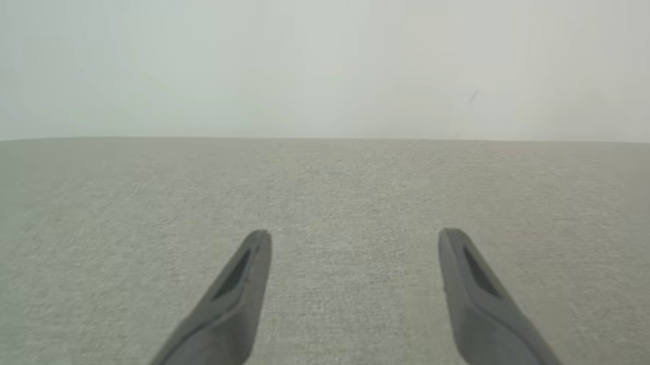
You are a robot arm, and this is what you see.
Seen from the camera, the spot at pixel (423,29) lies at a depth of 21 inches.
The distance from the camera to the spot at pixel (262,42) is 21 inches.
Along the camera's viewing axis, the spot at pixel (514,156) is 14 inches out.
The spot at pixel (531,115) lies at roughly 23 inches from the camera.
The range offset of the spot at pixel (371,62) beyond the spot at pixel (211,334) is 19 inches.
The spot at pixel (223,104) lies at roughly 23 inches from the camera.
